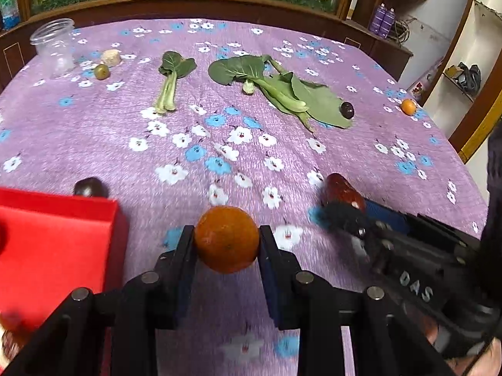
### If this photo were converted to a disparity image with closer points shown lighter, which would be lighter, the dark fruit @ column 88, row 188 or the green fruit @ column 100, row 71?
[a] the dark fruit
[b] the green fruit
[a] the dark fruit

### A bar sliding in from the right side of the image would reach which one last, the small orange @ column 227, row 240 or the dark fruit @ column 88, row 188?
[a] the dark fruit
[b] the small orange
[a] the dark fruit

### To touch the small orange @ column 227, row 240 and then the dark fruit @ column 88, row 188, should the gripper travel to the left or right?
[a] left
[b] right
[a] left

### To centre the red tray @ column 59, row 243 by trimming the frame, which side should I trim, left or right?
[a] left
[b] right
[b] right

